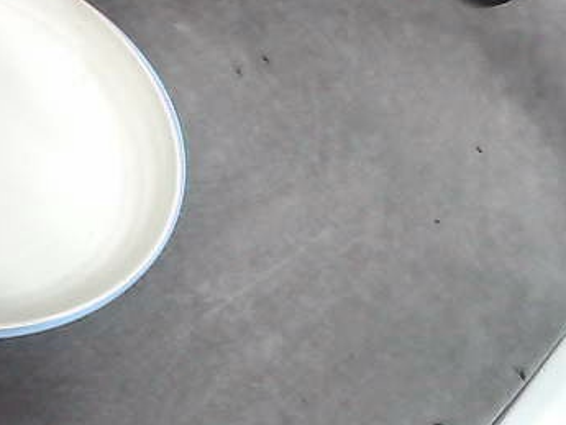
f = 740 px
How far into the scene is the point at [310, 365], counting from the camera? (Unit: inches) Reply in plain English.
The point at [310, 365] has a depth from the camera of 15.2 inches.
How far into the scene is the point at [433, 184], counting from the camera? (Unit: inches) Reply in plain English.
The point at [433, 184] has a depth from the camera of 19.4 inches.
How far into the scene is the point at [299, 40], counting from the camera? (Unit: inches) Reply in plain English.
The point at [299, 40] has a depth from the camera of 19.5 inches.
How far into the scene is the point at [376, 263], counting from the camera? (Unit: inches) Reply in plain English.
The point at [376, 263] has a depth from the camera of 17.3 inches.
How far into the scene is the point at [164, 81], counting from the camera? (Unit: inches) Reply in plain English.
The point at [164, 81] has a depth from the camera of 16.8 inches.
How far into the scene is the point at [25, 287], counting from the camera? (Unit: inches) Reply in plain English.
The point at [25, 287] has a depth from the camera of 11.5 inches.
